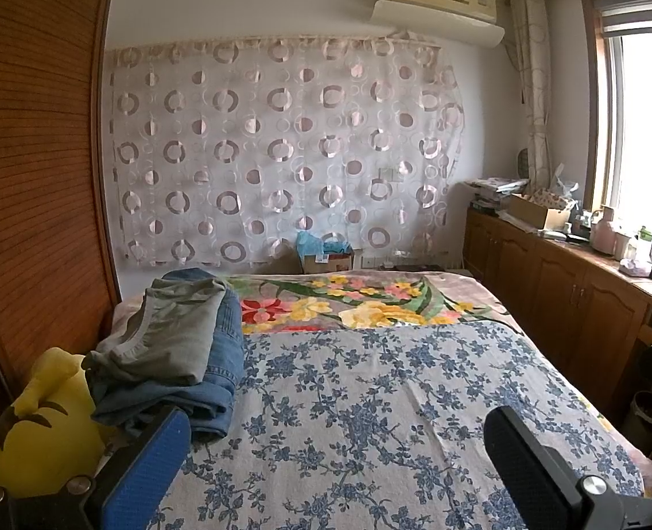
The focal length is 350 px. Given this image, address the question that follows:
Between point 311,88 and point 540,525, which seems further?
point 311,88

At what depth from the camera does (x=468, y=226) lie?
225.2cm

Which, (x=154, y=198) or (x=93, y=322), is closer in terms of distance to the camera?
(x=93, y=322)

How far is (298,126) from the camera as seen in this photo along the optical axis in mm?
1979

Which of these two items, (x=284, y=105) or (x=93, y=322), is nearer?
(x=93, y=322)

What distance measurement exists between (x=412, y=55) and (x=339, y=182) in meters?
0.96

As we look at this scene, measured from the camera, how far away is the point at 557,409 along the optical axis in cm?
38.8

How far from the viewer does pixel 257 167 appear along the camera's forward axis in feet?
6.62

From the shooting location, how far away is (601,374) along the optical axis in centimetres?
115.6

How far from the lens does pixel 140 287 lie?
2.12 metres

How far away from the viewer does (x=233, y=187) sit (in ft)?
6.65

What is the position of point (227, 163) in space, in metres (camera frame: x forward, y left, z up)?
(1.980, 0.571, 0.601)

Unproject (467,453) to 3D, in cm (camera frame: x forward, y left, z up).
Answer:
(33.3, -15.8, -20.6)

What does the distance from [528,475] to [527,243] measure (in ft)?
6.34

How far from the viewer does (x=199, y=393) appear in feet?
1.13

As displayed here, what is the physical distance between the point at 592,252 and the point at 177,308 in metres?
1.79

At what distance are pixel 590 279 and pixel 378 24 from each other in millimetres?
1839

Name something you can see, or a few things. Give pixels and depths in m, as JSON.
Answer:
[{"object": "yellow plush toy", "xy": [44, 432], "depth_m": 0.387}, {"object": "flowered blanket", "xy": [363, 306], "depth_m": 1.252}, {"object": "bed", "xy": [374, 478], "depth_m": 0.309}]
